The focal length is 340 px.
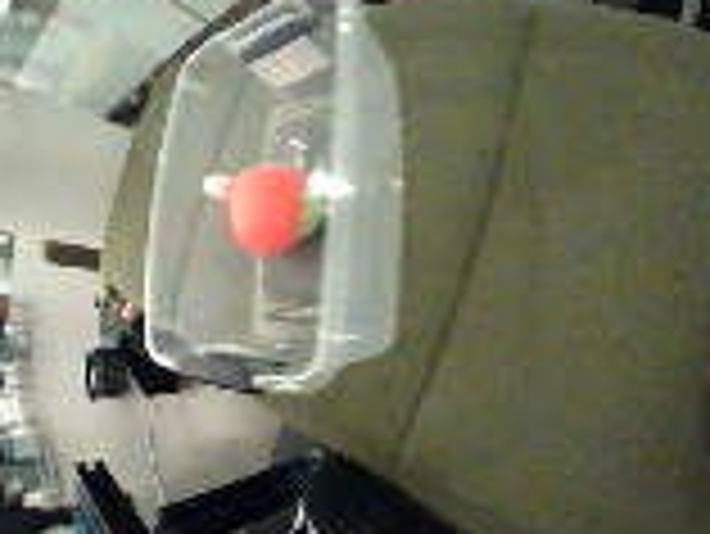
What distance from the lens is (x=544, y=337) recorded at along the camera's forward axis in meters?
0.334

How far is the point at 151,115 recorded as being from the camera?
0.965 meters

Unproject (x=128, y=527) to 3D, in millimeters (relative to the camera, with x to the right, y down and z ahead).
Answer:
(-270, 297, 273)

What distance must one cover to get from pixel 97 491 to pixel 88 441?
2710 millimetres

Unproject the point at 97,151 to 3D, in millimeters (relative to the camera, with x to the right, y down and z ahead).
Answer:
(-1036, -512, 1149)

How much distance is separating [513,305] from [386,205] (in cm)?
18.0

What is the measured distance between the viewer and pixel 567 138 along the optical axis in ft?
1.174

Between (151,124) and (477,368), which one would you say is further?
(151,124)

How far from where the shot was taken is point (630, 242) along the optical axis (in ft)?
1.000

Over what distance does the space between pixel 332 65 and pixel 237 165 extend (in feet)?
0.719

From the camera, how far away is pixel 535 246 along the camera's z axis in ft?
1.176

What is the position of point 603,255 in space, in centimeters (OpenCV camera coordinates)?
(26.6, -2.1, 31.8)

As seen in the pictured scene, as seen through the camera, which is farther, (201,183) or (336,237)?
(201,183)

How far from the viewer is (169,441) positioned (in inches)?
54.34

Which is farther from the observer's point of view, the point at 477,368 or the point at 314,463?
the point at 314,463

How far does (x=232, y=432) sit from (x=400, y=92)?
4.111 feet

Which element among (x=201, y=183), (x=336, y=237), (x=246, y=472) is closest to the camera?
(x=336, y=237)

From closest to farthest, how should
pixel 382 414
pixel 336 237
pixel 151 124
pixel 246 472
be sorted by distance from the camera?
pixel 336 237 → pixel 382 414 → pixel 151 124 → pixel 246 472

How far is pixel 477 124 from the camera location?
41.8cm

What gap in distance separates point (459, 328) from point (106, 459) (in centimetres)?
266.5

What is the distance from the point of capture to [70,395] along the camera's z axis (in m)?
2.345

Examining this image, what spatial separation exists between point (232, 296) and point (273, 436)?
2.564ft

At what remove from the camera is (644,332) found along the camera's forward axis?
0.921 feet
